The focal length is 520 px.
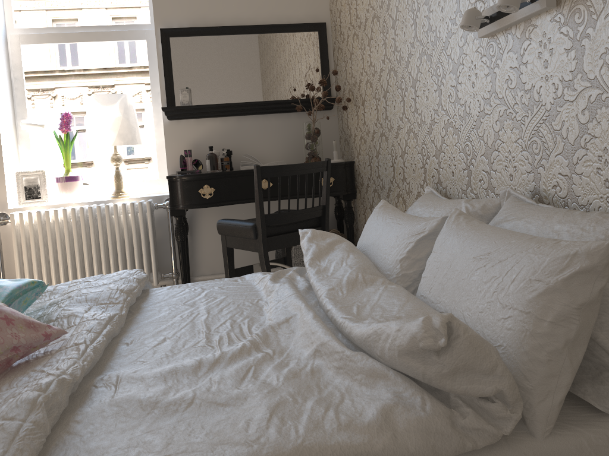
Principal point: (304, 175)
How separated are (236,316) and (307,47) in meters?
2.38

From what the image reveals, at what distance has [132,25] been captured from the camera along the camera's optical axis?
3506 mm

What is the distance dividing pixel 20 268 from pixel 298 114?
1904 mm

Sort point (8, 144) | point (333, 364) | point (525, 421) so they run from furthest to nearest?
point (8, 144) > point (333, 364) > point (525, 421)

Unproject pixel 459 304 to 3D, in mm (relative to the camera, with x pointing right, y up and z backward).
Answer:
(310, -260, -1050)

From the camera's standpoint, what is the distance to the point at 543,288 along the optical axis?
86 centimetres

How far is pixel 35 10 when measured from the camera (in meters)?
3.42

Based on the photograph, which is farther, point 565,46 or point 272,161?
point 272,161

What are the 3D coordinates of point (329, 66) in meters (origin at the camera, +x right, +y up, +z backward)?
(0.16, 0.72, -3.44)

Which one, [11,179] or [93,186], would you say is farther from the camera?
[93,186]

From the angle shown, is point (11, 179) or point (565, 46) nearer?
point (565, 46)

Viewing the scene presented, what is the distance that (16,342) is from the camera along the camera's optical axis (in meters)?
1.04

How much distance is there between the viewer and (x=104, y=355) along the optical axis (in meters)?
1.17

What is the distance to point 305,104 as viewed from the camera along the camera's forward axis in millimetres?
3399

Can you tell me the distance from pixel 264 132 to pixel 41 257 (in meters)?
1.52

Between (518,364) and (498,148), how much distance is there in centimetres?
82

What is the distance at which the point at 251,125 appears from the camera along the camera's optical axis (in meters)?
3.39

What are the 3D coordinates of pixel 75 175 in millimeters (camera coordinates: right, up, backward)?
(-1510, -1, -3464)

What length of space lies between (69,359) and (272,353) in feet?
1.28

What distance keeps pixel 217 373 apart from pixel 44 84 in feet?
9.85

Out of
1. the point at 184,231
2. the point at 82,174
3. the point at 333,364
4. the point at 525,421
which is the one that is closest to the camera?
the point at 525,421

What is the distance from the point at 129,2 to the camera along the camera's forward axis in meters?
3.52

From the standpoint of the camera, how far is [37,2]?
135 inches
